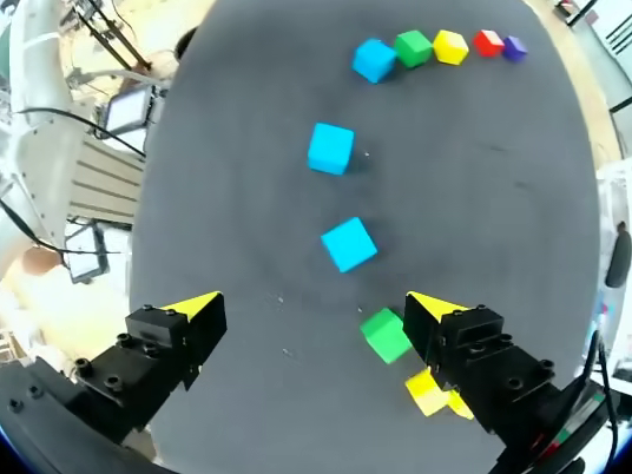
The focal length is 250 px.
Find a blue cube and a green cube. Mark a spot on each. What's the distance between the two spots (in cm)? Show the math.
Blue cube: pixel (348, 243), depth ~ 17.9 cm
Green cube: pixel (382, 329), depth ~ 16.6 cm
Gap across the image ~ 6.9 cm
Depth gap = 17.9 - 16.6 = 1.3 cm
Distance = sqrt(gap across the image**2 + depth gap**2) = sqrt(6.9**2 + 1.3**2) = 7.0 cm
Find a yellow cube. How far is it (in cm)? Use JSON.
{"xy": [451, 48], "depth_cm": 21.2}
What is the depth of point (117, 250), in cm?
56.9
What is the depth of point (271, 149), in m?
0.214
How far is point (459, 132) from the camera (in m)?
0.223
